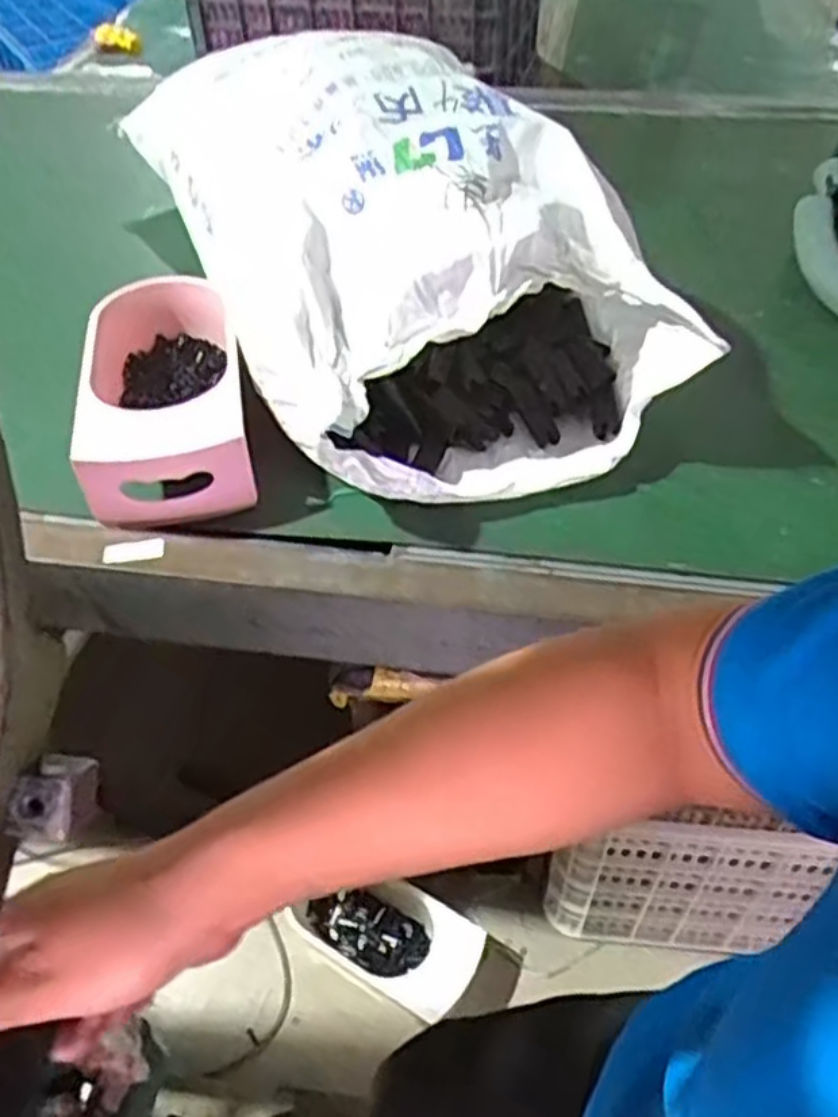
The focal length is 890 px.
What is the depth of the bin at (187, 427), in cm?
89.0
